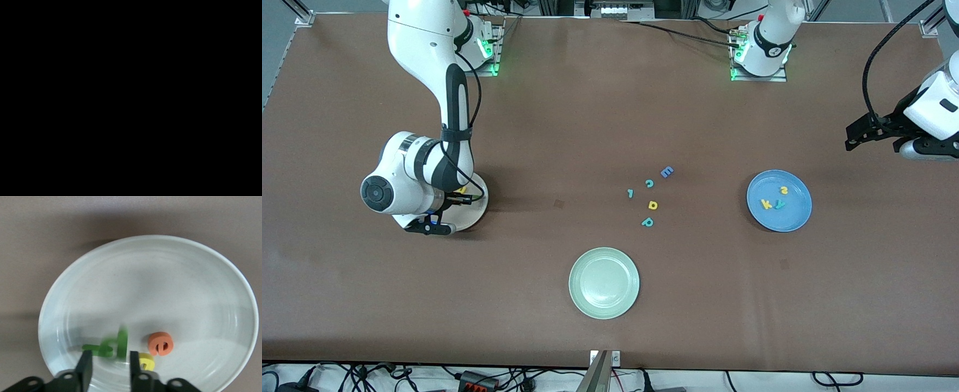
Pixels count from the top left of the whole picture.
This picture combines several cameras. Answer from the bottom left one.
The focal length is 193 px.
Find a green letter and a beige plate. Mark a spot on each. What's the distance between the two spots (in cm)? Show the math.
Green letter: pixel (122, 342), depth ≈ 19.7 cm
Beige plate: pixel (148, 281), depth ≈ 17.6 cm
Gap in the image plane ≈ 6.5 cm
Depth gap = 19.7 - 17.6 = 2.1 cm
Distance = √(gap in the image plane² + depth gap²) = √(6.5² + 2.1²) = 6.8 cm
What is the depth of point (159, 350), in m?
0.20
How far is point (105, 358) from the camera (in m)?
0.21
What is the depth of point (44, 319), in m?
0.17
